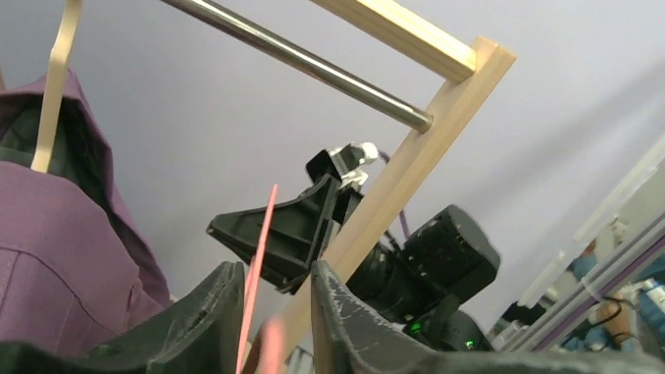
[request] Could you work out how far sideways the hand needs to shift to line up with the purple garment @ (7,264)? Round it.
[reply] left 0.10 m
